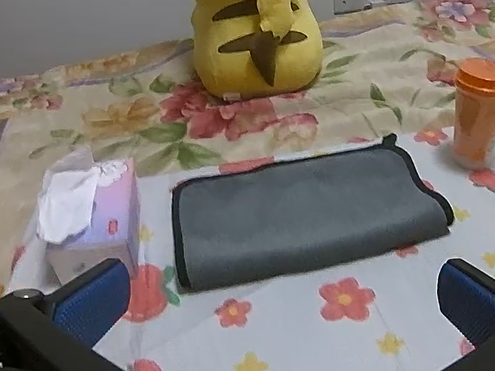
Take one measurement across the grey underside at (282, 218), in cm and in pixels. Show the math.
True size ~ 28.3 cm
Edge pixels: (181, 238), (424, 192)
Size in pixels = sqrt((424 - 181)**2 + (238 - 192)**2) = 247 px
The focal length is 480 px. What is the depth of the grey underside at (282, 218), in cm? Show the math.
Depth = focal length * true size / size in pixels = 480 * 28.3 / 247 = 55.0 cm
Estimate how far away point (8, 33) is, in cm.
157.4
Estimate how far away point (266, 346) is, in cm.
40.2
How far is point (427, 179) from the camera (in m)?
0.599
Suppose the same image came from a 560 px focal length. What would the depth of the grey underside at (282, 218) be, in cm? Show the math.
Depth = focal length * true size / size in pixels = 560 * 28.3 / 247 = 64.2 cm
